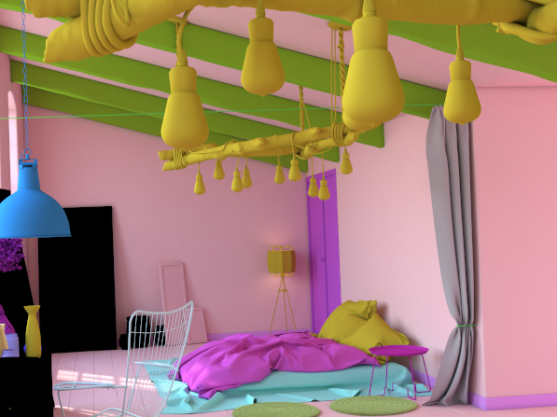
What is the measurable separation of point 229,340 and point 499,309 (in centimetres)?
342

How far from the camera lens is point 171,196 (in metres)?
13.1

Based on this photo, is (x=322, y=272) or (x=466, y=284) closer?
(x=466, y=284)

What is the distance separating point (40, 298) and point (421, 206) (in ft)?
20.5

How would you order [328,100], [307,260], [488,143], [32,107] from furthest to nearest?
[307,260] → [32,107] → [328,100] → [488,143]

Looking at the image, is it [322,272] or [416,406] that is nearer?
[416,406]

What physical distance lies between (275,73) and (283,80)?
0.10 ft

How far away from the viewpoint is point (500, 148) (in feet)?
25.4

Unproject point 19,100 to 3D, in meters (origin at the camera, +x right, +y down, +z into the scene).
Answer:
(-3.83, -1.60, 12.00)

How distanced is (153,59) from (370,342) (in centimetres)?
396

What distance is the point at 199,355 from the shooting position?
947 cm

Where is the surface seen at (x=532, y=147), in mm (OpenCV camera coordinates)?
(2322, -556, 7824)

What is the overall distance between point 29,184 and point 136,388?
4463 mm

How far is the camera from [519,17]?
2408 millimetres

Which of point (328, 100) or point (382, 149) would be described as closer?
point (328, 100)

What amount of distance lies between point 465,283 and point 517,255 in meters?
0.55

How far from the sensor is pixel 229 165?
1331cm

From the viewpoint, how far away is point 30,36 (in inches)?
359

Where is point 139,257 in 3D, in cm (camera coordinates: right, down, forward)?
(-220, 77, 1293)

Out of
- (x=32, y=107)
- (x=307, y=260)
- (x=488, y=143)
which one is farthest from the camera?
(x=307, y=260)

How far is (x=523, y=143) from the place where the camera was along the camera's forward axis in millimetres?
7804

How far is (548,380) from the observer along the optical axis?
777 centimetres

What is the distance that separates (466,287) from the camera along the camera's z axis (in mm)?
7777
